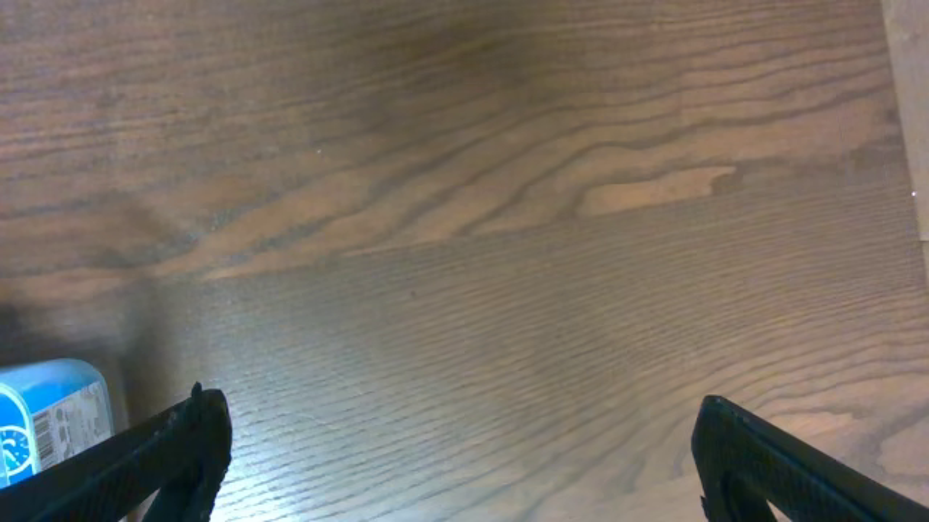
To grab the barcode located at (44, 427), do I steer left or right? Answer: left
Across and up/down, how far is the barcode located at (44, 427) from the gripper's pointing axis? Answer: 174 mm to the left, 74 mm down
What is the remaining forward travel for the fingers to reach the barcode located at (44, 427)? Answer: approximately 75 mm
